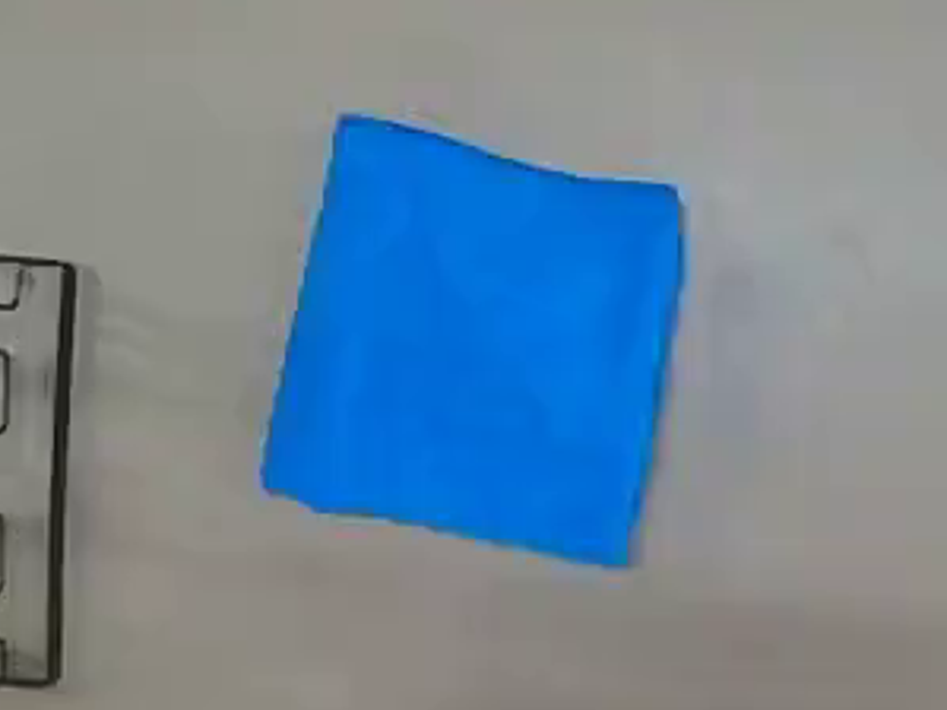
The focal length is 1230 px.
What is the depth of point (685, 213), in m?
0.601
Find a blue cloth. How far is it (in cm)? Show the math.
Position in the image: (476, 353)
Endpoints: (299, 304), (664, 382)
Apparent size = √((664 - 299)² + (382 - 304)²) = 373 px
True size ≈ 18.1 cm
Depth = focal length · true size / apparent size = 1230 · 18.1 / 373 = 59.7 cm
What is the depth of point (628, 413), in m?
0.581
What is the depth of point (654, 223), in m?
0.578
